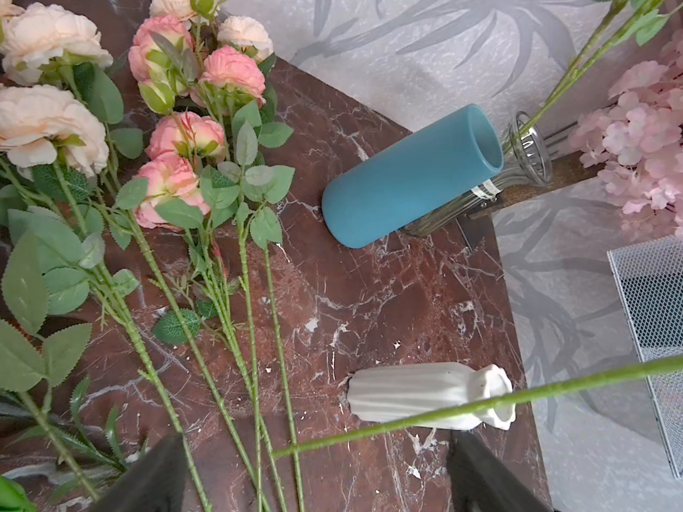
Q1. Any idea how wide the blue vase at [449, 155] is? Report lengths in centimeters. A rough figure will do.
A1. The span of the blue vase at [449, 155] from edge to edge is 8 cm.

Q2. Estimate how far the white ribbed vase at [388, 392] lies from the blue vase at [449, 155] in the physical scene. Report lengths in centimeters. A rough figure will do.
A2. The blue vase at [449, 155] and the white ribbed vase at [388, 392] are 24 cm apart.

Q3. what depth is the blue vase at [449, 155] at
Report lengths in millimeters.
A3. The depth of the blue vase at [449, 155] is 338 mm.

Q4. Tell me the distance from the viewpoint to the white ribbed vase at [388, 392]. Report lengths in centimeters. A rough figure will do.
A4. The white ribbed vase at [388, 392] lies at roughly 38 cm from the camera.

